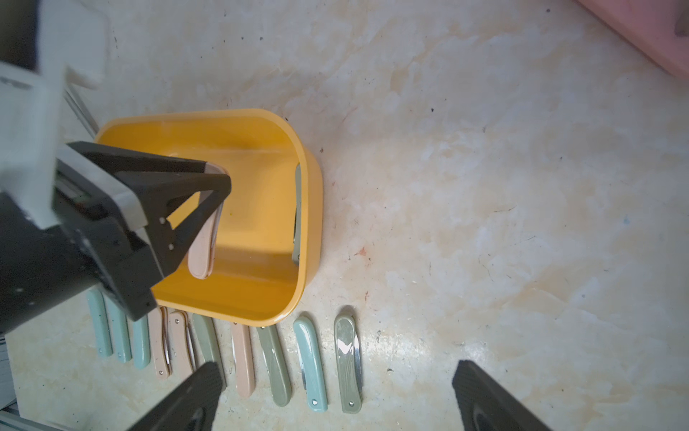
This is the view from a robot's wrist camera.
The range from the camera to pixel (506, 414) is 6.6 cm.
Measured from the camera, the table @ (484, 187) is 19.9 cm away.
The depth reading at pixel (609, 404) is 18.8 cm.
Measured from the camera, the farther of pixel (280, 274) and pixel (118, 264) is pixel (280, 274).
